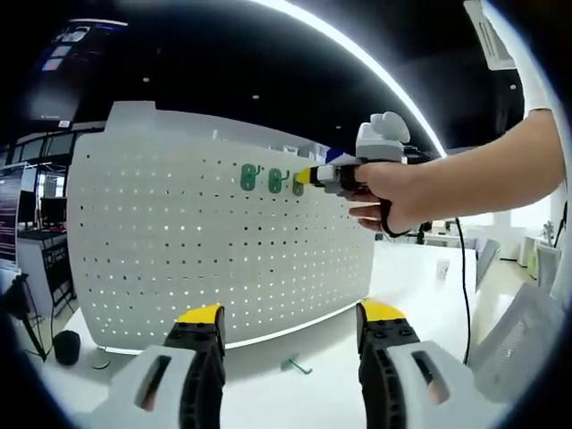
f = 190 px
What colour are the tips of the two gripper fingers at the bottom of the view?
Yellow

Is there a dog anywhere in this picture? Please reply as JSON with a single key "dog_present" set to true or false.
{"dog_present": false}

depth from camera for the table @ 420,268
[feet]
From the viewpoint of this photo, the table @ 420,268 is 2.6 ft away.

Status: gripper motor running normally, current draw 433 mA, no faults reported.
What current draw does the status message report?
433 mA

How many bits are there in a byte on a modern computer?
Eight bits

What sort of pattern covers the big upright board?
It is covered with a regular grid of small holes.

